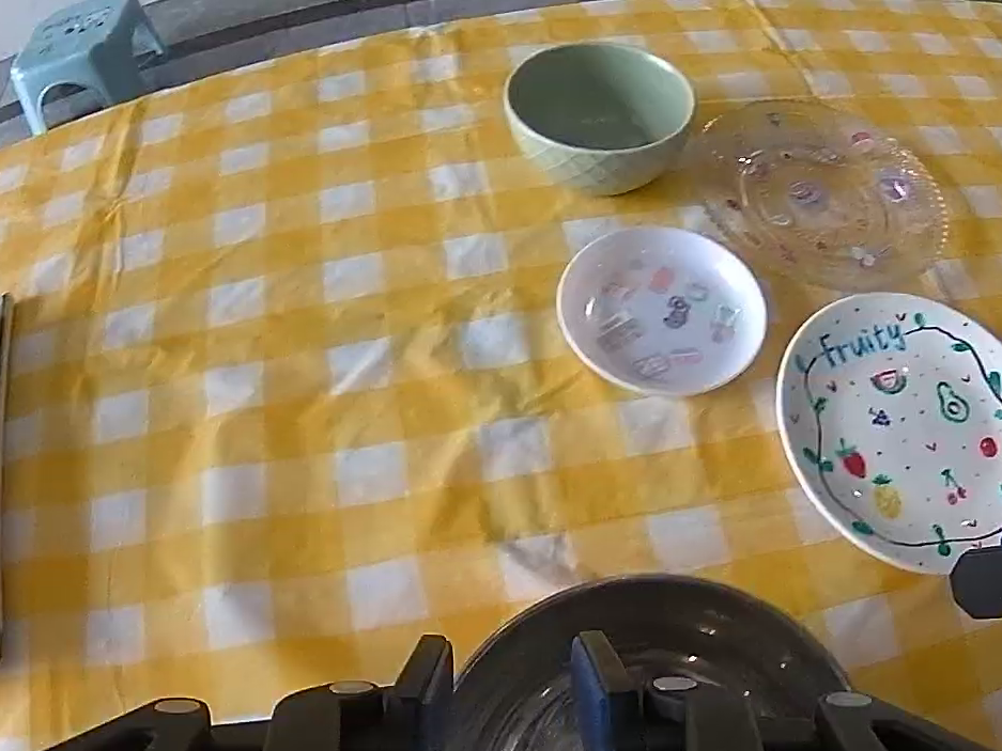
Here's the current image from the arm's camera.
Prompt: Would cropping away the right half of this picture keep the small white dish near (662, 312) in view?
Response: No.

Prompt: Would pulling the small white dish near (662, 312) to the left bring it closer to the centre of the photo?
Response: Yes.

